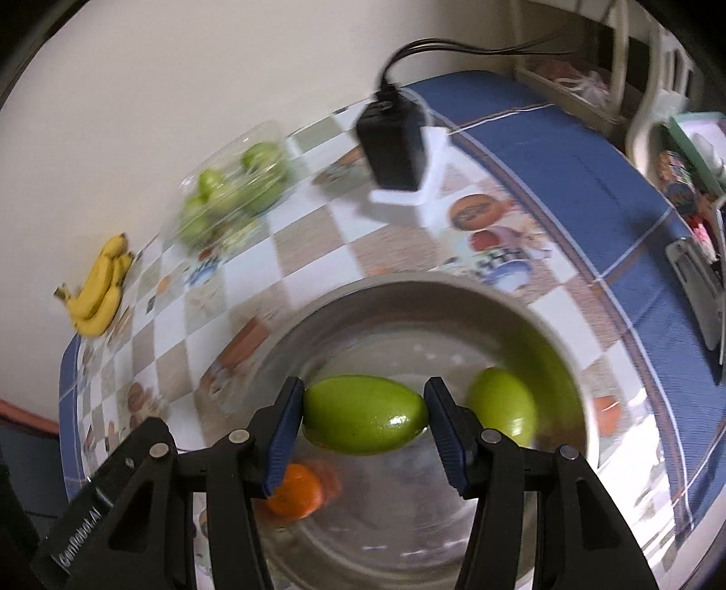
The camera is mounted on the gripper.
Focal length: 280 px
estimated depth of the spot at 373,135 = 16.0 cm
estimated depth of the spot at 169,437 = 12.5 cm
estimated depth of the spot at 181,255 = 32.6 cm
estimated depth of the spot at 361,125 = 15.7 cm
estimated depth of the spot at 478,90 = 28.8 cm
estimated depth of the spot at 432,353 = 18.3 cm
